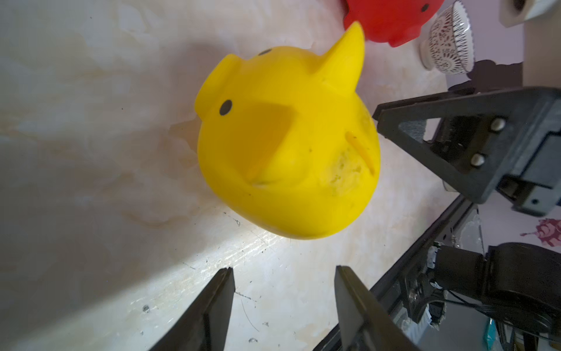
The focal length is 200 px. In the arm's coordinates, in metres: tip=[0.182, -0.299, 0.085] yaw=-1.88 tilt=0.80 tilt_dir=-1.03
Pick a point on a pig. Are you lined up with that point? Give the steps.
Pig: pixel (285, 151)
Going straight down, the gripper lands at: (229, 243)
Offset right in the image: about -0.017 m (as if seen from straight overhead; perspective puts the point's pixel right of the landing spot)
Offset up in the image: about 0.053 m
Image right, in the arm's axes = (cos(yaw), sin(yaw)) = (cos(-1.88), sin(-1.88)) = (-0.304, -0.953)
Image up, in the arm's axes = (-sin(yaw), cos(yaw)) = (0.953, -0.304)
Move = offset right * image right + offset up * image up = -0.017 * (-0.304, -0.953) + 0.053 * (0.953, -0.304) = (0.056, 0.000) m
Goal = tip + move = (0.182, -0.299) + (0.056, 0.000) = (0.238, -0.299) m
Length of the move = sqrt(0.056^2 + 0.000^2) = 0.056 m
Lined up (within 0.02 m)? 0.056 >= 0.02, so no
